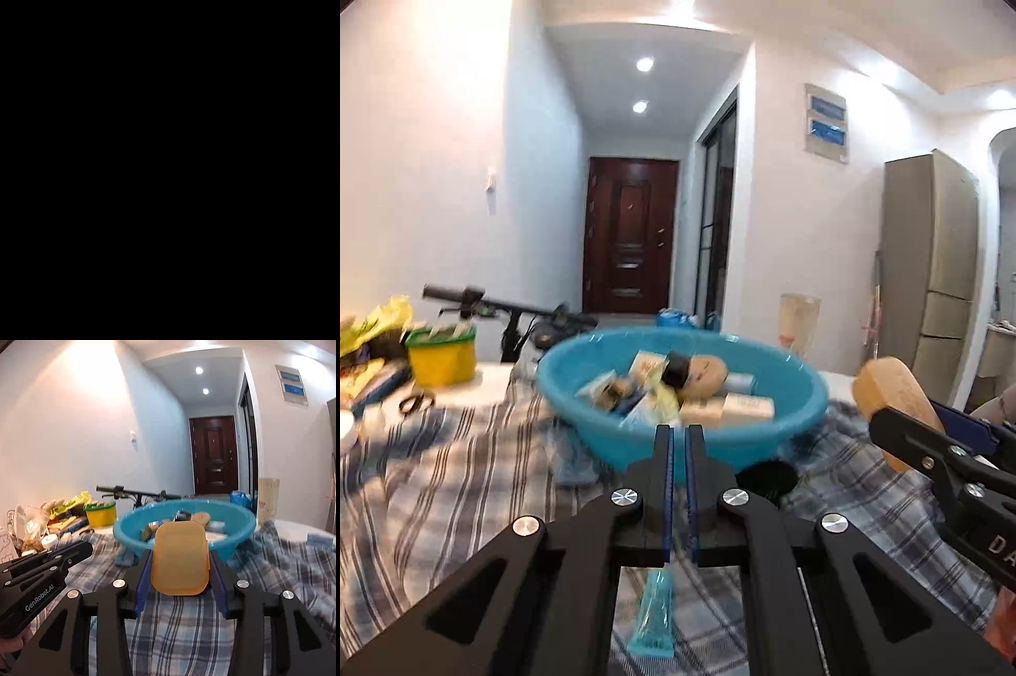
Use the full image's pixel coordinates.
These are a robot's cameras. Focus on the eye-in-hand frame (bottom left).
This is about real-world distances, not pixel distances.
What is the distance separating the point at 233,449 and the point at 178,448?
5.638 ft

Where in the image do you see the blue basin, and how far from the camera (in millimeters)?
[133,525], 447 millimeters

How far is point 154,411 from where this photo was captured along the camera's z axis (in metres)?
1.848

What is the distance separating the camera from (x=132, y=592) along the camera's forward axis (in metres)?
0.072

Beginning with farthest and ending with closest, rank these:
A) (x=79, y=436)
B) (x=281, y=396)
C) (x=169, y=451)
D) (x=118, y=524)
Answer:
(x=169, y=451)
(x=281, y=396)
(x=79, y=436)
(x=118, y=524)

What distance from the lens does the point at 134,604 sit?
0.215 feet

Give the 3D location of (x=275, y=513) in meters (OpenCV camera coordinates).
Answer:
(0.376, 0.019, 0.469)

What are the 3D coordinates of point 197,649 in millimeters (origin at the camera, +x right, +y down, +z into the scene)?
(35, 187, 146)

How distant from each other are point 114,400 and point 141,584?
148.3 cm

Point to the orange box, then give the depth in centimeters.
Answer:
(181, 560), 10.5 centimeters

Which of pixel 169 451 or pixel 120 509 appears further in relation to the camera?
pixel 169 451

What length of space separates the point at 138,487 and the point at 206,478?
2949mm

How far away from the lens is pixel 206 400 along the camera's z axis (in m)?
3.074

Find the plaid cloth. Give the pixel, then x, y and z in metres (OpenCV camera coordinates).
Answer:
(179, 630), at (0.014, 0.179, 0.183)

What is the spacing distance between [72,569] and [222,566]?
0.399 metres

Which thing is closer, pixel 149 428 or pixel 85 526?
pixel 85 526

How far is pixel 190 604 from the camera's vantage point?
231 mm

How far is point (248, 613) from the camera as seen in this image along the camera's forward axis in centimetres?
5.0

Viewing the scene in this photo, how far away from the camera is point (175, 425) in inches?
107.68

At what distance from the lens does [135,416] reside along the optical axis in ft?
4.752
